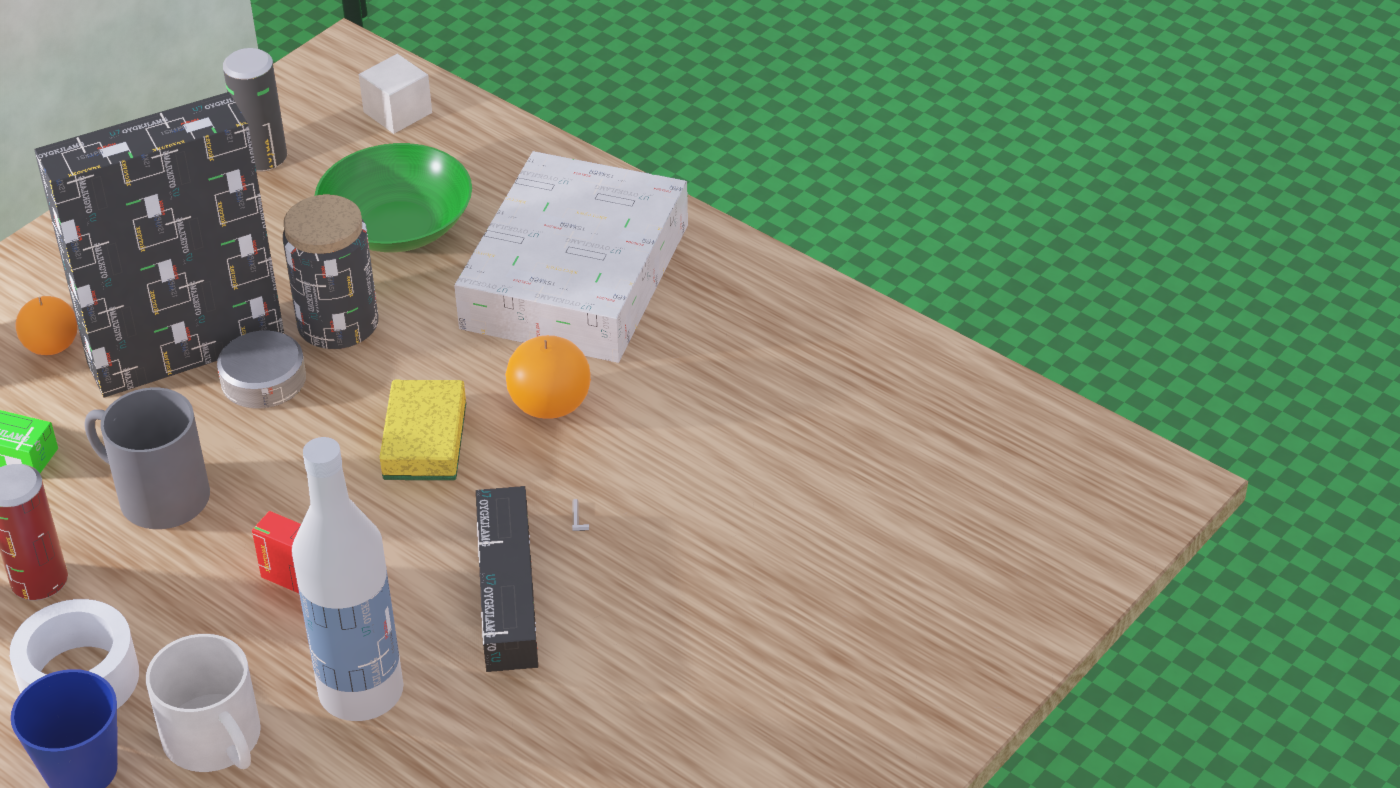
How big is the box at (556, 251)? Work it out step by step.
Physical span ≈ 18.8 cm
Edge pixels: (483, 236), (662, 274)
Apparent span = √((662 − 483)² + (274 − 236)²) = 183 px
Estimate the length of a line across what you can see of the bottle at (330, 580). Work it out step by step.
Physical span ≈ 7.4 cm
Edge pixels: (298, 586), (386, 571)
Apparent span = √((386 − 298)² + (586 − 571)²) = 89 px
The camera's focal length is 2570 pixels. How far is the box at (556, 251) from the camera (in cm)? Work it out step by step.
Depth = focal length × physical span / apparent span = 2570 × 18.8 / 183 = 264.0 cm
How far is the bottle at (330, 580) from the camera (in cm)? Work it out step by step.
Depth = focal length × physical span / apparent span = 2570 × 7.4 / 89 = 213.7 cm
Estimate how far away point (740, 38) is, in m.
4.40
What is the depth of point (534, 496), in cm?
245.8
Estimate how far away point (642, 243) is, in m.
2.63
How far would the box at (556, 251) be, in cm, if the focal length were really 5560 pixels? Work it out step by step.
Depth = focal length × physical span / apparent span = 5560 × 18.8 / 183 = 571.2 cm
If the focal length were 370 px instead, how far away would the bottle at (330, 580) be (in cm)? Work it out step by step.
Depth = focal length × physical span / apparent span = 370 × 7.4 / 89 = 30.8 cm
